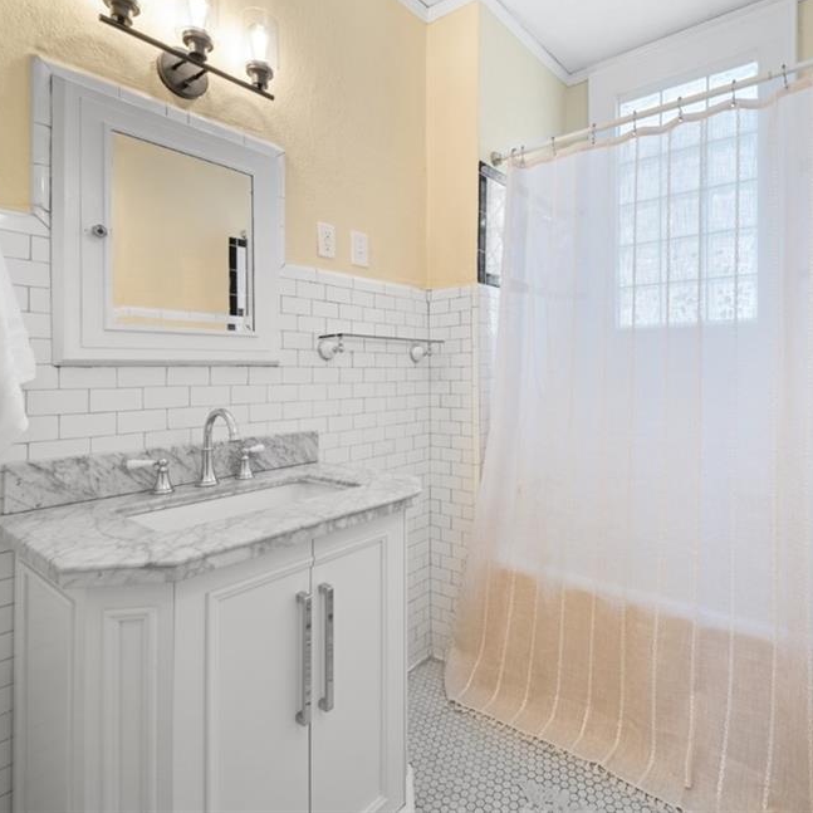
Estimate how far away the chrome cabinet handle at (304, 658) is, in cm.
99.8
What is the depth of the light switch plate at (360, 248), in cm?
174.8
